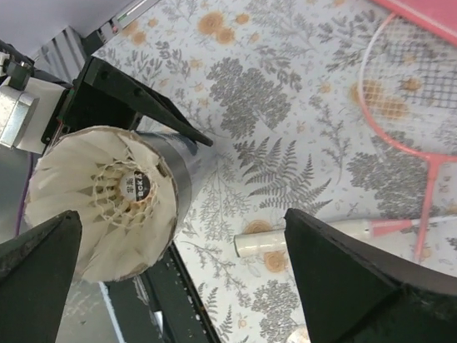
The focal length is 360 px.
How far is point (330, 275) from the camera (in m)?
0.103
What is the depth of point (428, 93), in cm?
44.6
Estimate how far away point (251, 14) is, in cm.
58.7
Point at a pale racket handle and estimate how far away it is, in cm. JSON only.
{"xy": [252, 244], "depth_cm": 46.6}
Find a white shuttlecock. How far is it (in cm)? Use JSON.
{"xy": [101, 177], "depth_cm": 16.1}
